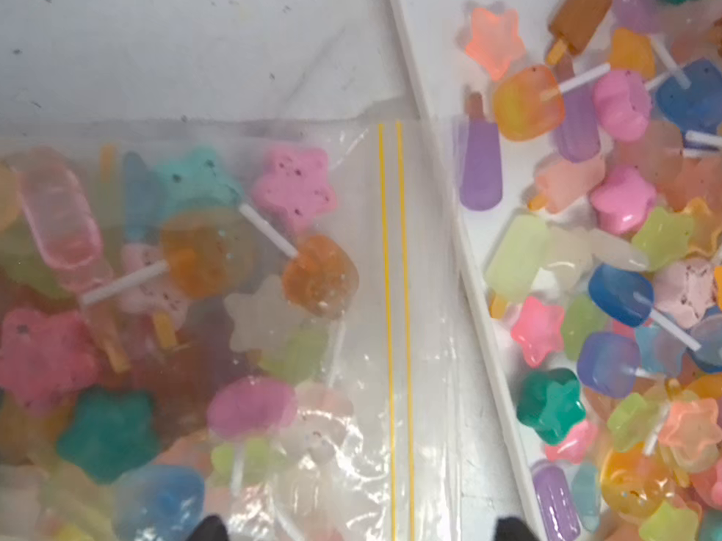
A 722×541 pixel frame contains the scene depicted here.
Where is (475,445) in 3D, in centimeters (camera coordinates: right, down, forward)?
(4.0, 5.7, 17.2)

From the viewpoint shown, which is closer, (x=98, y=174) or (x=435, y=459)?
(x=98, y=174)

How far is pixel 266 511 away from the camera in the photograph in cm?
14.9

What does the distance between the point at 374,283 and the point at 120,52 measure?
0.309 ft

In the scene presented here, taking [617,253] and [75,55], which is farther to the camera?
[617,253]

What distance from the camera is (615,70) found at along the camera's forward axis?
6.47 inches

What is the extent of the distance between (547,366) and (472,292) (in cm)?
3.6

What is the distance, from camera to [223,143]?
143 millimetres

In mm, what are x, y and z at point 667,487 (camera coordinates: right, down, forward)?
(107, 71, 170)

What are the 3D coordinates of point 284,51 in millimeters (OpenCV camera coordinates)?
(-23, -61, 147)

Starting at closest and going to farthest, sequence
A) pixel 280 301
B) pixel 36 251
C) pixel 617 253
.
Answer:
pixel 36 251, pixel 280 301, pixel 617 253

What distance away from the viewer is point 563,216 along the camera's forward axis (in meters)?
0.17

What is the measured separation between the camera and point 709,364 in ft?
0.57

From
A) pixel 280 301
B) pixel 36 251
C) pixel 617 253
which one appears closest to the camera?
pixel 36 251

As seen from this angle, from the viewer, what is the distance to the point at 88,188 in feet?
0.40

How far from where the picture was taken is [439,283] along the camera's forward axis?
164mm

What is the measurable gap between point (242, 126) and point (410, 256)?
0.208ft

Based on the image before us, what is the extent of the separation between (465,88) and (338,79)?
41 millimetres

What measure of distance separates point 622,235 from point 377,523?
12.5 centimetres

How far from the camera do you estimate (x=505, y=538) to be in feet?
0.30

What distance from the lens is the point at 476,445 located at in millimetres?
172

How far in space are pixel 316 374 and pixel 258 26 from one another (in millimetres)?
98

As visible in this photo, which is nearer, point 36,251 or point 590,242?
point 36,251
